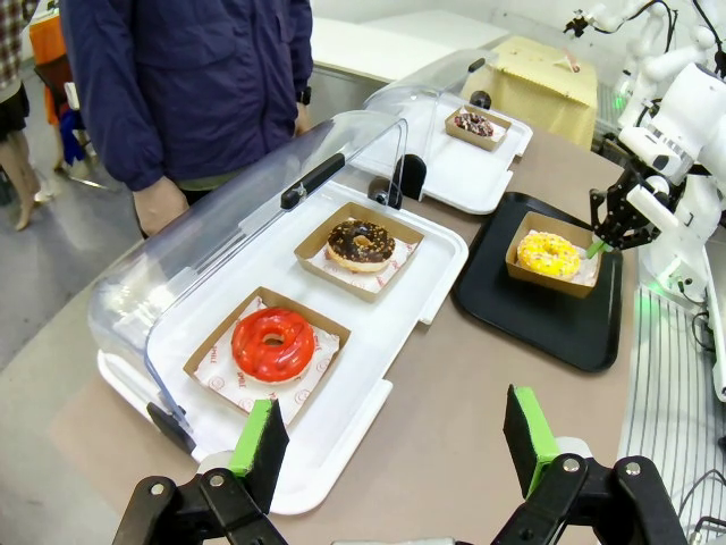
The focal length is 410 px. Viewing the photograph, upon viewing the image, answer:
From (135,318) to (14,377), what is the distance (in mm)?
1563

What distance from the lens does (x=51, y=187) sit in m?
2.125

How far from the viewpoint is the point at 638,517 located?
6.7 centimetres

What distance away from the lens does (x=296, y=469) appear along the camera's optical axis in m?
0.371

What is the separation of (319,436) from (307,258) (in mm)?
249

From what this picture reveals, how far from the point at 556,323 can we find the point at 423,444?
27.5 cm

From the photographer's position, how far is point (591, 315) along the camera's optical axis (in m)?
0.560

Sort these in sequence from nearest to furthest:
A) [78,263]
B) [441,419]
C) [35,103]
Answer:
[441,419] → [78,263] → [35,103]

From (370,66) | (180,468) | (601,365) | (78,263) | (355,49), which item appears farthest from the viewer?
(78,263)

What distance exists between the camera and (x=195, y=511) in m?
0.085

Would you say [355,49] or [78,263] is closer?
[355,49]

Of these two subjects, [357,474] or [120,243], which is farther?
[120,243]

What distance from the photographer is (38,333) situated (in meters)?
1.447

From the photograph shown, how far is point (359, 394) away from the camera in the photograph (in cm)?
43.6

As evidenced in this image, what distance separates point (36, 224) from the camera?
6.222ft

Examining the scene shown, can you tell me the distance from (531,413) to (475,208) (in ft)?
1.937

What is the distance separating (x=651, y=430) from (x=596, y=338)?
9.79 inches

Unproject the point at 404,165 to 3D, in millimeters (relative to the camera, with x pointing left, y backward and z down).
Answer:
(-68, -657, -186)

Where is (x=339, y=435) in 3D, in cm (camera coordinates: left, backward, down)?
(2.4, -40.0, 16.0)

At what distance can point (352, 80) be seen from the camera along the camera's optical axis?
1186 mm

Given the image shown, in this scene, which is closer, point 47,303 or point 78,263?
point 47,303

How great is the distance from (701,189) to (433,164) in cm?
62.4

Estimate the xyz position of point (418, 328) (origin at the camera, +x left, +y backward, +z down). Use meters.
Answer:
(-0.070, -0.513, 0.063)
